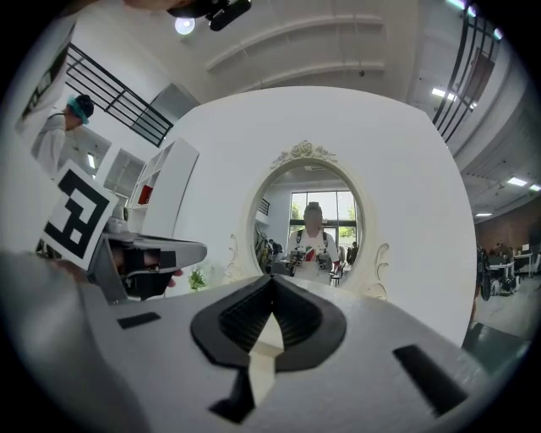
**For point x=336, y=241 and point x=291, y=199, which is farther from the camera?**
point x=291, y=199

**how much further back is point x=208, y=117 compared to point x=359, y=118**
33.6 inches

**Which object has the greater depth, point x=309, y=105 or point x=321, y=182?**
point x=309, y=105

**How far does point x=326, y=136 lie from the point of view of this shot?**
21.7 inches

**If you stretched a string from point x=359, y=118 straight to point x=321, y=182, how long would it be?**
18.3 inches

